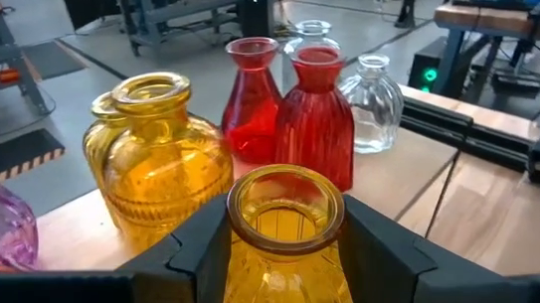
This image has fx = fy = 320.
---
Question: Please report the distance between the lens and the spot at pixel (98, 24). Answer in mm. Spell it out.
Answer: four thousand eight hundred thirty-five millimetres

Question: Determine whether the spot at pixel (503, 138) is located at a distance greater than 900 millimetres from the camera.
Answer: no

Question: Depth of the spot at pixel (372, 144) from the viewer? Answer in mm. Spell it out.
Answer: three hundred two millimetres

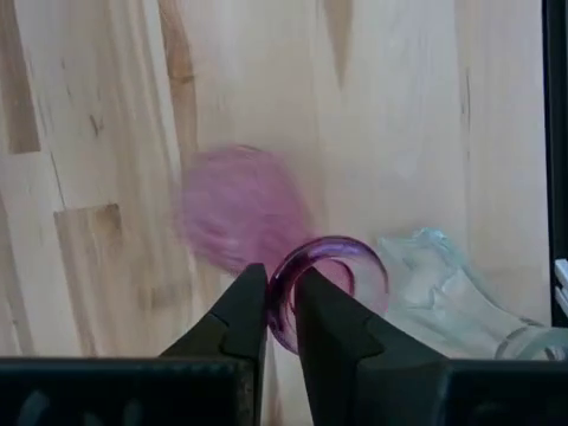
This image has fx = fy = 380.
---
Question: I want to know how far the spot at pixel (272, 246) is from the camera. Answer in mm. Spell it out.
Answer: two hundred forty-nine millimetres

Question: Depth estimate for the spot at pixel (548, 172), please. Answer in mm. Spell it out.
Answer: two hundred fifty-nine millimetres

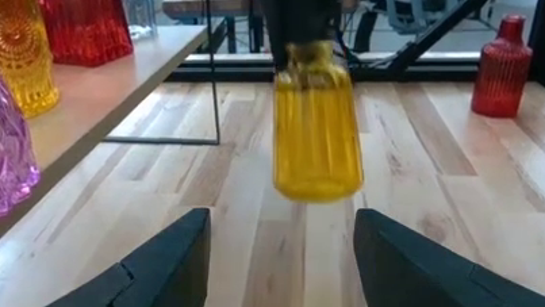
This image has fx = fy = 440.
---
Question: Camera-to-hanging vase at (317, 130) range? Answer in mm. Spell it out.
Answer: three hundred three millimetres

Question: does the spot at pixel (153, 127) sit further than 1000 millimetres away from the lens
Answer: no

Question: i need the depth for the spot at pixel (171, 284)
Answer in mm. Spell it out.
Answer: sixty-eight millimetres

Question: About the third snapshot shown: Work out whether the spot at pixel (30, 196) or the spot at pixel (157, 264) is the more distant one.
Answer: the spot at pixel (30, 196)

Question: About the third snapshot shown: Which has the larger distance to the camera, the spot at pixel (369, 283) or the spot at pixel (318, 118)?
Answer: the spot at pixel (318, 118)

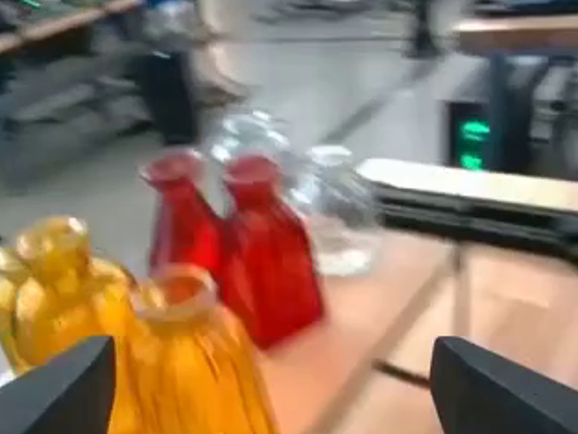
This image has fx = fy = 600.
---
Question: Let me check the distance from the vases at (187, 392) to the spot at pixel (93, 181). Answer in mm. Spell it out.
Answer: three thousand five hundred twenty-seven millimetres

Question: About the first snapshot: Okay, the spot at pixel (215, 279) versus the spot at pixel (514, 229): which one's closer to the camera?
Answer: the spot at pixel (215, 279)

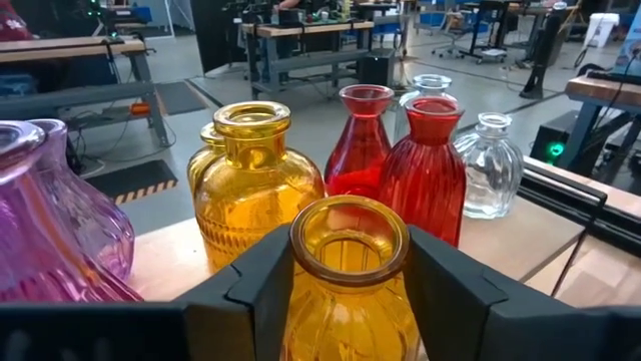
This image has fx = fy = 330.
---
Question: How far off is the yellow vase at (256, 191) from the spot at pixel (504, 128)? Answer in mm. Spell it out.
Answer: two hundred fifteen millimetres

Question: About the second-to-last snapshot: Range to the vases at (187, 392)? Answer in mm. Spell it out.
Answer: two hundred thirty-one millimetres

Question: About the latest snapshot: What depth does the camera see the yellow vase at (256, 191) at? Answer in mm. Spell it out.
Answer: one hundred forty-nine millimetres

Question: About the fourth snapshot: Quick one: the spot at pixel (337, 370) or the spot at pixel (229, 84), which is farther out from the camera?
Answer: the spot at pixel (229, 84)

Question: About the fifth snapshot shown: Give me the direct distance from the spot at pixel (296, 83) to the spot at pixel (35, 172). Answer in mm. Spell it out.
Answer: three thousand six hundred eighty-four millimetres

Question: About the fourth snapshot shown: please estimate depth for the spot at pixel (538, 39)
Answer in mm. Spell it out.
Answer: one thousand five hundred ninety-three millimetres

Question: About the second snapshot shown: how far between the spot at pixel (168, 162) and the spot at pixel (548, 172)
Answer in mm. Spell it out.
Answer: two hundred forty-two millimetres

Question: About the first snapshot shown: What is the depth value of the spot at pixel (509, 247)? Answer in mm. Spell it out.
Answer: three hundred ninety-two millimetres

